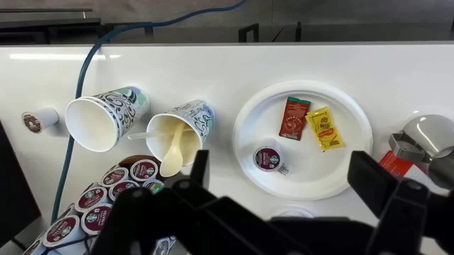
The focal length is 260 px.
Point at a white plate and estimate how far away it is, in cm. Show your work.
Location: (314, 181)
Endpoints: (266, 191), (334, 87)
Apparent span = sqrt((334 - 266)^2 + (191 - 87)^2) = 124 px
Physical span ≈ 22.0 cm
Distance from the camera = focal length * physical span / apparent span = 260 * 22.0 / 124 = 46.1 cm
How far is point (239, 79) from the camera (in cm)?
43.0
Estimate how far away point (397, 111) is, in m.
0.392
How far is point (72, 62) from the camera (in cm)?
50.0
